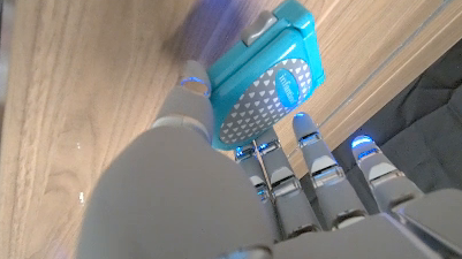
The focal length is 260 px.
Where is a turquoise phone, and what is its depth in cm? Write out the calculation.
Location: (264, 68)
Endpoints: (230, 49), (294, 109)
Span in pixels = √((294 - 230)² + (109 - 49)²) = 88 px
Real span ≈ 4.3 cm
Distance from the camera = focal length × real span / span in pixels = 260 × 4.3 / 88 = 12.7 cm
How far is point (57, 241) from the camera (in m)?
0.299
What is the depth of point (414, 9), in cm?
32.9
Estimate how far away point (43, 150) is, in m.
0.186
